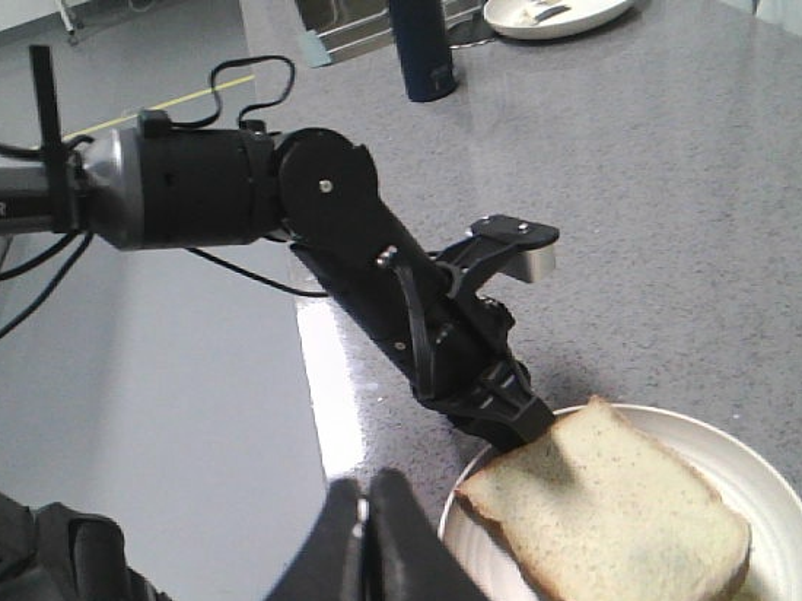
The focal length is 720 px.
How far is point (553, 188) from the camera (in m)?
0.720
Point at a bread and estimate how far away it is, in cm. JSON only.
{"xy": [617, 531], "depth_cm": 37.1}
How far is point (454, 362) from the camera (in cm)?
40.2
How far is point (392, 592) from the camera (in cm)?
7.9
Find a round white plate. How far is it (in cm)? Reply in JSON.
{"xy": [789, 565], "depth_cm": 37.6}
